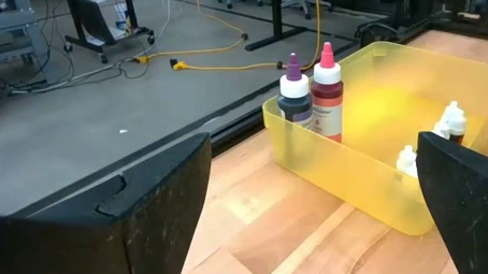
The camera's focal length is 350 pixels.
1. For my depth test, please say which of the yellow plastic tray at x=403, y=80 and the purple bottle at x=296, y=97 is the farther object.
The yellow plastic tray.
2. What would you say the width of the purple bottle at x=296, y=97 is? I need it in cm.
Approx. 2.7 cm.
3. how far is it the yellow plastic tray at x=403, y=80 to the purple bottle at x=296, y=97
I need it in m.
Approx. 0.233 m.
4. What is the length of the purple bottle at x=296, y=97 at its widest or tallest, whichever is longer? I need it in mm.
Approx. 68 mm.
